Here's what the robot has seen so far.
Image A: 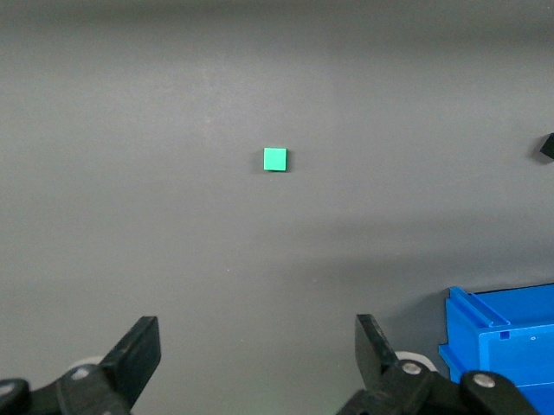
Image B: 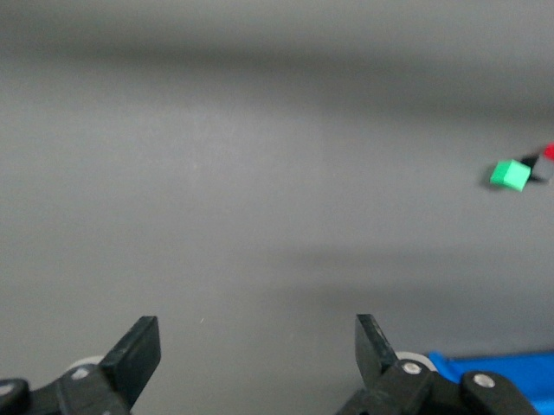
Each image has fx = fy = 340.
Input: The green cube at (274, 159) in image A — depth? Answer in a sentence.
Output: In camera coordinates, the green cube at (274, 159) in image A has a depth of 54.7 cm.
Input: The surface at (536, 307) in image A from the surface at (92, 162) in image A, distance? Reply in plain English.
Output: Straight-line distance, the surface at (536, 307) in image A to the surface at (92, 162) in image A: 78.1 cm.
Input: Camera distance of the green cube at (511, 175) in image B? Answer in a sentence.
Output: The depth of the green cube at (511, 175) in image B is 53.2 cm.
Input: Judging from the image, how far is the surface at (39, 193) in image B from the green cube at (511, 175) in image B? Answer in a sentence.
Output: The 3D distance between the surface at (39, 193) in image B and the green cube at (511, 175) in image B comes to 77.6 cm.
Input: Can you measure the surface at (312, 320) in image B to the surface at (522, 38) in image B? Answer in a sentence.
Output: The estimated distance from the surface at (522, 38) in image B to the surface at (312, 320) in image B is 58.7 cm.
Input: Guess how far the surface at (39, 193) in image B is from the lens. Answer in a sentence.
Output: The range from the camera to the surface at (39, 193) in image B is 55.9 cm.
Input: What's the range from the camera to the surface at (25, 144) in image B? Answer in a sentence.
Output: The distance from the camera to the surface at (25, 144) in image B comes out to 55.1 cm.
